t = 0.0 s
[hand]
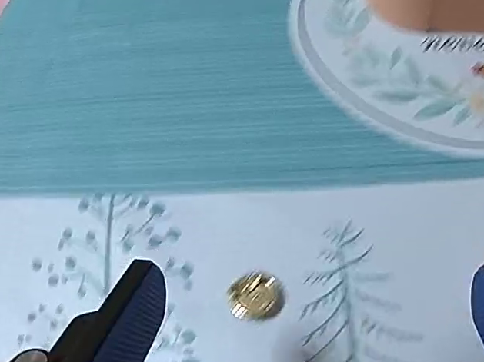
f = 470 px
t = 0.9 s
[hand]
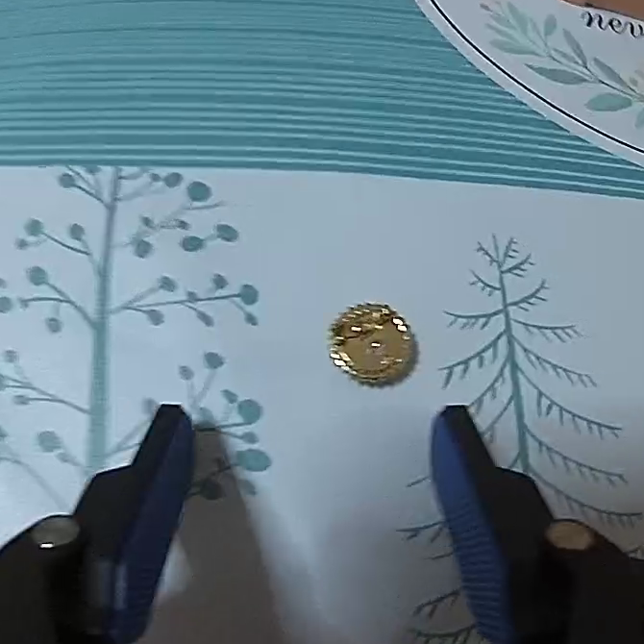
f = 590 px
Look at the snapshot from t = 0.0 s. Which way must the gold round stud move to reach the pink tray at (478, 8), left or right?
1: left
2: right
2
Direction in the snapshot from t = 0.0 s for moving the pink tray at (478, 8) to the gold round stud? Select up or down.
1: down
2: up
1
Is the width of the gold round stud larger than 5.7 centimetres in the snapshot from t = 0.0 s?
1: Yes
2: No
2
